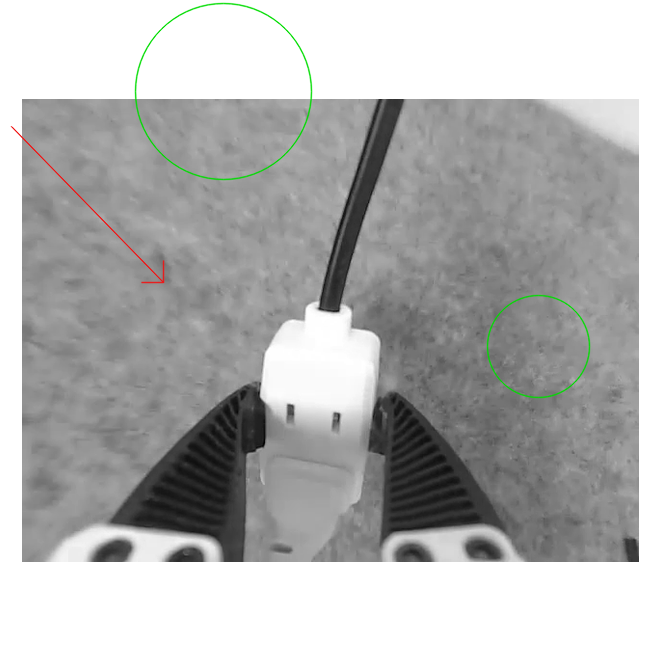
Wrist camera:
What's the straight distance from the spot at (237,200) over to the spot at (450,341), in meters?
About 0.113 m, straight-line.
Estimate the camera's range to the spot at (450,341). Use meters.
I'd say 0.197 m.
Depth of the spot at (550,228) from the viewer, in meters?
Depth: 0.219 m.
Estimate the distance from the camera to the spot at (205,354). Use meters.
0.176 m or so.
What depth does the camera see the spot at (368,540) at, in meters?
I'd say 0.174 m.
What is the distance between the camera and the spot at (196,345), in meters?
It's roughly 0.176 m from the lens.
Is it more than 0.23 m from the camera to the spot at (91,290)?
no
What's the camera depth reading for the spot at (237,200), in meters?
About 0.190 m from the camera.
